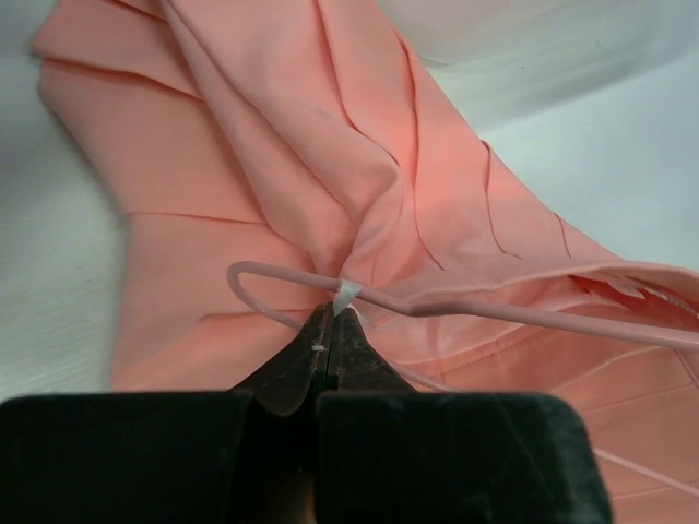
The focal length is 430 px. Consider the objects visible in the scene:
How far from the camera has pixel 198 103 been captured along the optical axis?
0.252m

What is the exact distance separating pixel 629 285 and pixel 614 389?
0.064 meters

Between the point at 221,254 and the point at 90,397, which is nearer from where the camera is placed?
the point at 90,397

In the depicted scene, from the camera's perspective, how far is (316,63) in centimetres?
24.0

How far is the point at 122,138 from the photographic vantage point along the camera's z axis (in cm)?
24.1

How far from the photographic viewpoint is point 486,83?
337 millimetres

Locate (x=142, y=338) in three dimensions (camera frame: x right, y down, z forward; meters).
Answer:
(-0.118, 0.040, 0.238)

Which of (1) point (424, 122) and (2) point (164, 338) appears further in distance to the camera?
(1) point (424, 122)

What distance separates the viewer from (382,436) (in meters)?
0.032

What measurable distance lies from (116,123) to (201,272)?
9.6 cm

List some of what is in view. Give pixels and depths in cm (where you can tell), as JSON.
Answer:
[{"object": "skirt", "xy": [327, 165], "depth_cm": 23.4}, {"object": "hanger", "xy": [524, 312]}]

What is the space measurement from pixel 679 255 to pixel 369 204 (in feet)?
1.143

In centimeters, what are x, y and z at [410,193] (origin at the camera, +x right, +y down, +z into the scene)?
(3.6, -4.6, 26.6)

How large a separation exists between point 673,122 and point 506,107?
199mm

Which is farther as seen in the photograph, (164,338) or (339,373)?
(164,338)

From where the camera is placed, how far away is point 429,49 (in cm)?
30.9

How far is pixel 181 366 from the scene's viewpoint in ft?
0.801

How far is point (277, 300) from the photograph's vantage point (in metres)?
0.255
